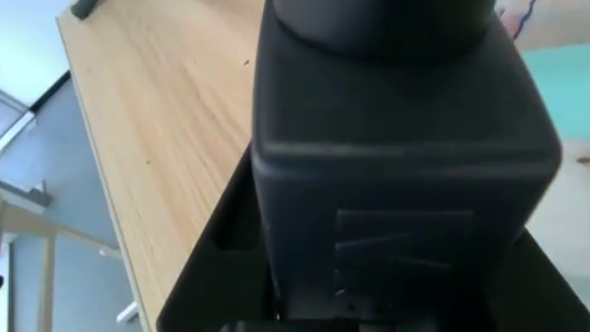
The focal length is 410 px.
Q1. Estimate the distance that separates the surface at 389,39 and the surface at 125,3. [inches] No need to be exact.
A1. 29

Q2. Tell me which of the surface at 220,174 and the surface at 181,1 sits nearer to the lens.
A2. surface at 220,174

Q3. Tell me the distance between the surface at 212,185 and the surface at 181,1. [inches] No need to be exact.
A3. 14

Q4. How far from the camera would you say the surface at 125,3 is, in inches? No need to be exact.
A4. 27

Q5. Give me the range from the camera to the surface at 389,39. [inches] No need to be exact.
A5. 2

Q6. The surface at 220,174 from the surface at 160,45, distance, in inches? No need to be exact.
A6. 11

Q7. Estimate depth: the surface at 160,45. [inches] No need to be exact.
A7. 20

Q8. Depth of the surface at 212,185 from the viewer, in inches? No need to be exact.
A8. 12

